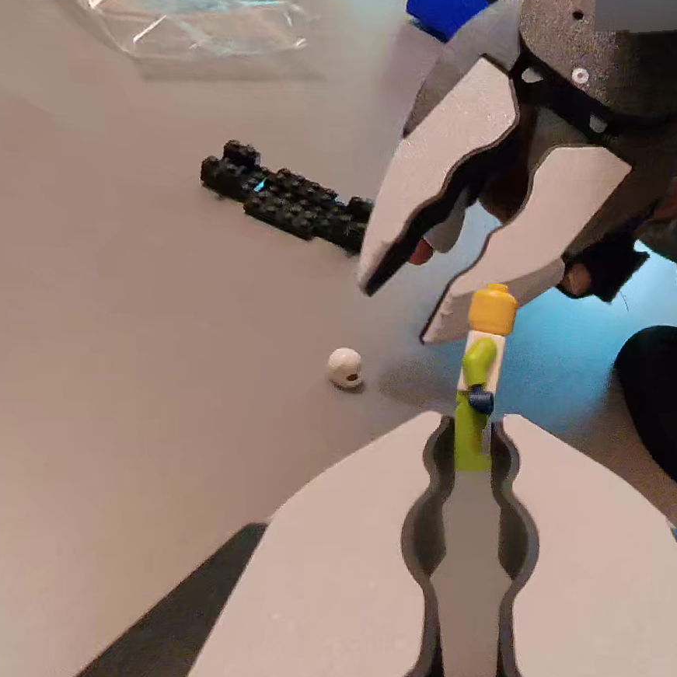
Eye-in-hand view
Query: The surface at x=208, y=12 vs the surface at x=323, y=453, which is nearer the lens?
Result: the surface at x=323, y=453
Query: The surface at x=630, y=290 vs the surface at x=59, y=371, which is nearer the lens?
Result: the surface at x=59, y=371
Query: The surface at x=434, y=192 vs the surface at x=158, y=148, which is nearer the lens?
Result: the surface at x=434, y=192
